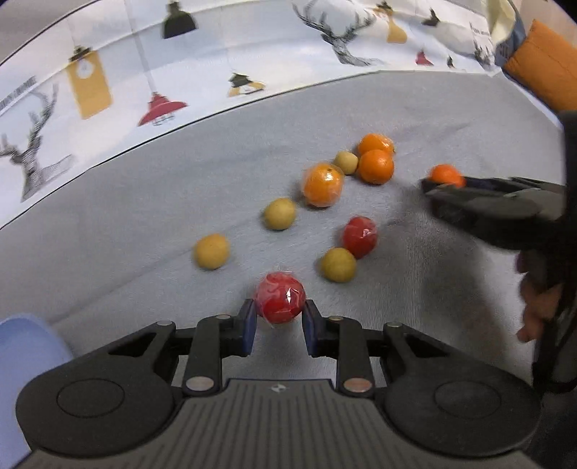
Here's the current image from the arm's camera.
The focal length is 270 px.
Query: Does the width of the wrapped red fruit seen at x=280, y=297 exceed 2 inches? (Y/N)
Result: N
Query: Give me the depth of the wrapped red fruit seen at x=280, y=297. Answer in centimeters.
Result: Around 14.0 centimeters
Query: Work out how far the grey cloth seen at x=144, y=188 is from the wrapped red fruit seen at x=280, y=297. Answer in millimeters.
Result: Around 216 millimeters
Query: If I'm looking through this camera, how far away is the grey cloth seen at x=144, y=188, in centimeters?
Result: Around 26.7 centimeters
